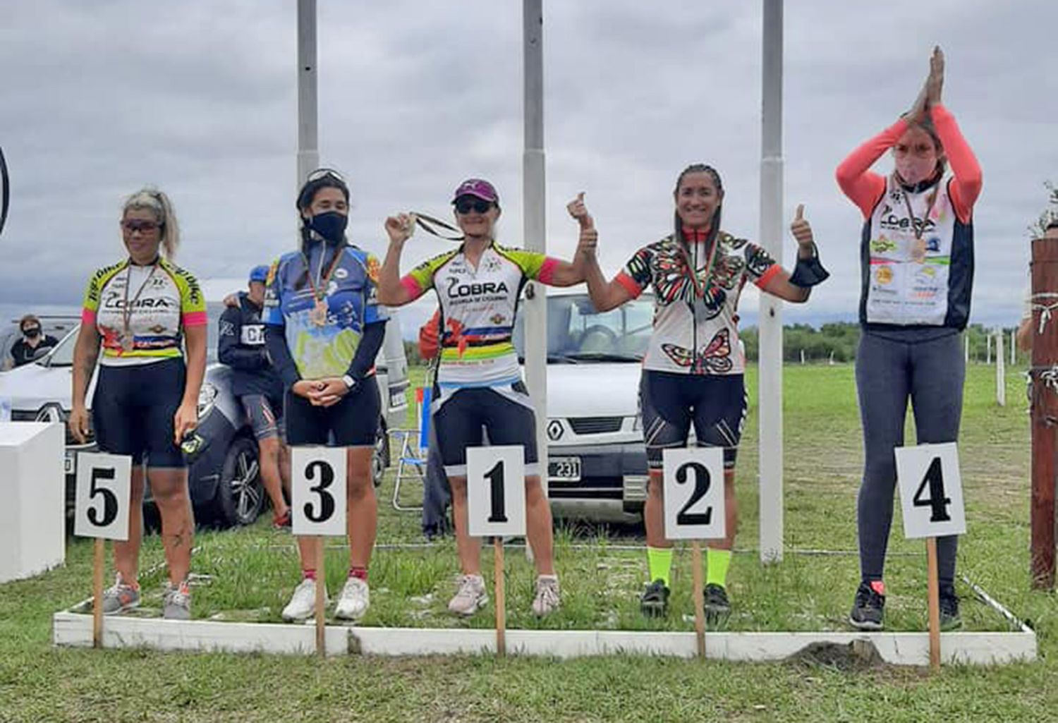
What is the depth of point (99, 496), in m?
4.605
